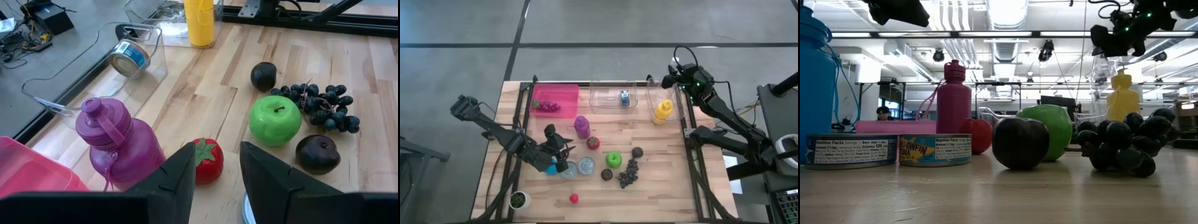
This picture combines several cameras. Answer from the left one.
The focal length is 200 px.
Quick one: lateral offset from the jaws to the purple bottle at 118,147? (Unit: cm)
left 9cm
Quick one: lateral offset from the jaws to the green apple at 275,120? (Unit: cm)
right 10cm
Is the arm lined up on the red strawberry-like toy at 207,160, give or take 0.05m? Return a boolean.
false
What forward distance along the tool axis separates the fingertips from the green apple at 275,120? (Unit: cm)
18cm
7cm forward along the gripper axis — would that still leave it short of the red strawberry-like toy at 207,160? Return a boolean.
true
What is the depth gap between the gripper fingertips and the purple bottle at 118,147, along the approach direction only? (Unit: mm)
74mm
